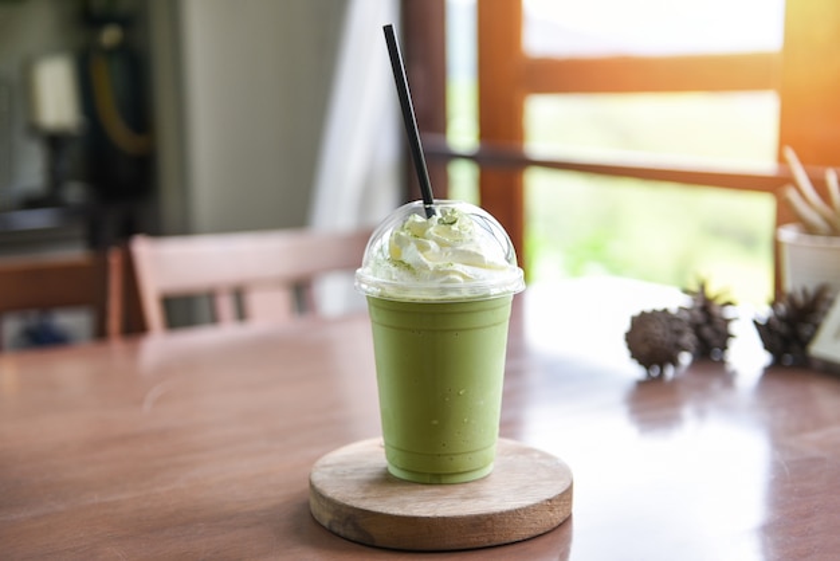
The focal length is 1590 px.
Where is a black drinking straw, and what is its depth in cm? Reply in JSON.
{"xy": [409, 120], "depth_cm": 90.6}
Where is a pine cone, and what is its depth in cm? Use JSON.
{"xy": [793, 324], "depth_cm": 127.8}
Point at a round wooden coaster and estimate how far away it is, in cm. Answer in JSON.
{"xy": [438, 506], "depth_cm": 88.5}
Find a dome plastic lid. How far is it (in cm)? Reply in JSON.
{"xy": [439, 255], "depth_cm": 89.8}
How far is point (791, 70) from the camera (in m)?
1.680
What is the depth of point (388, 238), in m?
0.924
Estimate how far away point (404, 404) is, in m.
0.914
